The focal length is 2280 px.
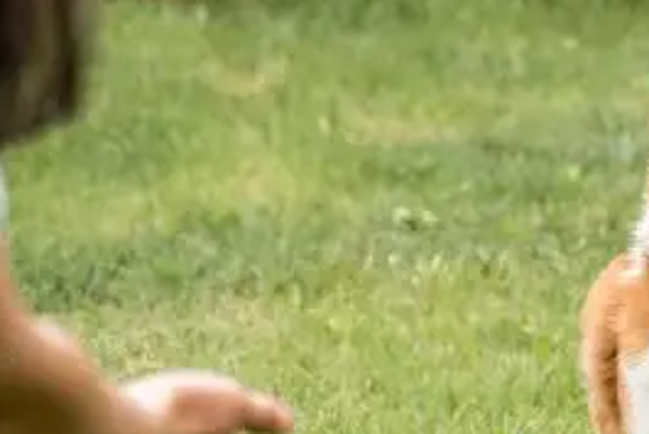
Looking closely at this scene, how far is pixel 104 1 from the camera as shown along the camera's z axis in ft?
32.6

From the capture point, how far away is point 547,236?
667 centimetres

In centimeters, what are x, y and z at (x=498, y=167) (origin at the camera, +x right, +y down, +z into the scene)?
(56, -16, 742)

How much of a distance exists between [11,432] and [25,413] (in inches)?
1.2

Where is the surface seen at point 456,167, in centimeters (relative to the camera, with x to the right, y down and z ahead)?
(43, -16, 741)

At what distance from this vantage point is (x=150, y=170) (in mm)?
7341

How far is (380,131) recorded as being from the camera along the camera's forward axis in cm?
803

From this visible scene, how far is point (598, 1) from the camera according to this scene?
33.4 ft

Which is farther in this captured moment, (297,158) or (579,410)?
(297,158)

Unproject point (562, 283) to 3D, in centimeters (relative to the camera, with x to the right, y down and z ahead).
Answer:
(65, 18, 621)

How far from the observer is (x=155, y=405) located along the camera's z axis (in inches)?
60.3

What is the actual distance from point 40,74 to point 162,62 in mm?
7541

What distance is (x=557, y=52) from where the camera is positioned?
9263mm

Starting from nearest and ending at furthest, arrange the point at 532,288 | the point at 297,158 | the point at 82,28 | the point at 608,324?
the point at 82,28
the point at 608,324
the point at 532,288
the point at 297,158

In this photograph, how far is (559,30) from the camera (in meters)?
9.77

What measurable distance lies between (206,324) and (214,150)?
1.74 meters

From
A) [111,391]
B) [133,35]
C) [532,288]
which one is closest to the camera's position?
[111,391]

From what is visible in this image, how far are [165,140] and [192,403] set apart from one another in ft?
20.0

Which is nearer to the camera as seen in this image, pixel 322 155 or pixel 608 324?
pixel 608 324

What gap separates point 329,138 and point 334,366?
2382mm

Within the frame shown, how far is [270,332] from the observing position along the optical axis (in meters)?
5.79

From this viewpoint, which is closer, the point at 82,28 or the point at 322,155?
the point at 82,28

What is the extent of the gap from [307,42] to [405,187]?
219 cm
